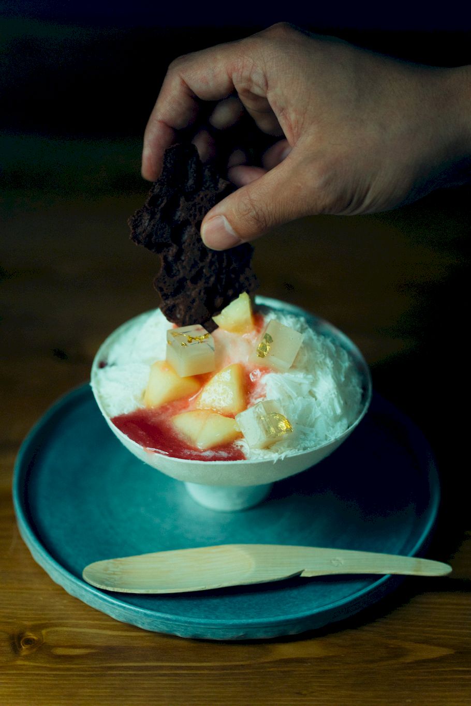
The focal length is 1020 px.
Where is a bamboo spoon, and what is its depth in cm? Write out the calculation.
Location: (244, 567)
Edge pixels: (83, 575), (447, 564)
Span in pixels = sqrt((447 - 83)**2 + (575 - 564)**2) = 364 px
Real span ~ 18.2 cm
Distance = focal length * real span / span in pixels = 1020 * 18.2 / 364 = 51.0 cm
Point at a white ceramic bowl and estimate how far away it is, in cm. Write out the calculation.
Location: (241, 472)
Edge pixels: (159, 470), (370, 383)
Span in pixels = sqrt((370 - 159)**2 + (470 - 383)**2) = 228 px
Real span ~ 11.4 cm
Distance = focal length * real span / span in pixels = 1020 * 11.4 / 228 = 51.0 cm
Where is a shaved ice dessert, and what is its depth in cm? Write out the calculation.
Location: (230, 385)
Edge pixels: (92, 383), (363, 390)
Span in pixels = sqrt((363 - 92)**2 + (390 - 383)**2) = 271 px
Real span ~ 13.9 cm
Distance = focal length * real span / span in pixels = 1020 * 13.9 / 271 = 52.3 cm
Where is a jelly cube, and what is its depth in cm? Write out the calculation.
Location: (263, 424)
Edge pixels: (238, 425), (290, 423)
Span in pixels = sqrt((290 - 238)**2 + (425 - 423)**2) = 52 px
Real span ~ 2.5 cm
Distance = focal length * real span / span in pixels = 1020 * 2.5 / 52 = 49.0 cm
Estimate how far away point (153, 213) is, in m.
0.543
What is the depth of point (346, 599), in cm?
49.3
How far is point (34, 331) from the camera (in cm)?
72.1
